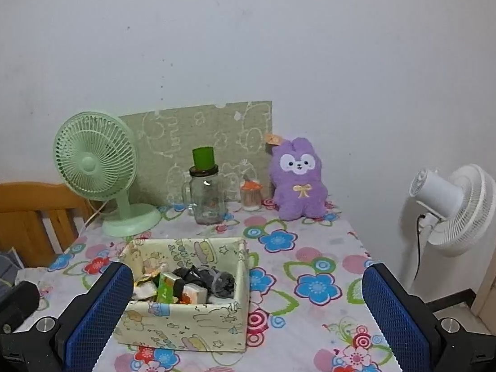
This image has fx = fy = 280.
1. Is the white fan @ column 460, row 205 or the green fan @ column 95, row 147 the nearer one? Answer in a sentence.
It's the green fan.
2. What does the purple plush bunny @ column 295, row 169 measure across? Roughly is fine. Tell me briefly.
Best guess: 0.13 m.
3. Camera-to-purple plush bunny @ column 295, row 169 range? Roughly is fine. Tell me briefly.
Maybe 0.69 m.
